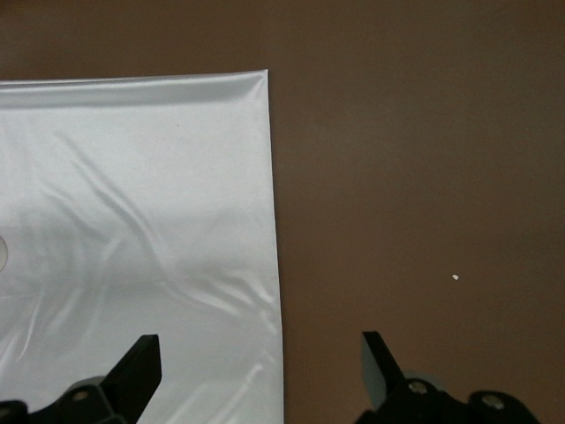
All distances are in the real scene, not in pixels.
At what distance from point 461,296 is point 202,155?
0.497m

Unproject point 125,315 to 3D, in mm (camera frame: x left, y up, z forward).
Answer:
(274, -177, 585)

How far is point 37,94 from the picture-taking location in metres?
0.541

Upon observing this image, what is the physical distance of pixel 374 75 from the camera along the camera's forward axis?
0.541 metres

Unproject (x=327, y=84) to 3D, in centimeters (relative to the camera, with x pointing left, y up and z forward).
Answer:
(-6.8, 20.5, 54.2)

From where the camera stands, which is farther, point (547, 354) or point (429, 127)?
point (547, 354)

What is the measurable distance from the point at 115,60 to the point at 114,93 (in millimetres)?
51

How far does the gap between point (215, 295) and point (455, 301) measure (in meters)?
0.410

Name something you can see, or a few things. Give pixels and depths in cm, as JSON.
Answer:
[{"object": "white crumb", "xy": [455, 277], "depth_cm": 57.8}, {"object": "bare table", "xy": [425, 177], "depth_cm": 55.9}]

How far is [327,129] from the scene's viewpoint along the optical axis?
55.1 cm

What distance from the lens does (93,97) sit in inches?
21.34

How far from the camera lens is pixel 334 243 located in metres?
0.572

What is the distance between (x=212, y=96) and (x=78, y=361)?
51.4 cm

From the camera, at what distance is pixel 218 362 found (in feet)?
1.956

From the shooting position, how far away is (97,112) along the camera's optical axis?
546mm

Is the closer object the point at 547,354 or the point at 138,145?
the point at 138,145

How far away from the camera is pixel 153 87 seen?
54.0cm
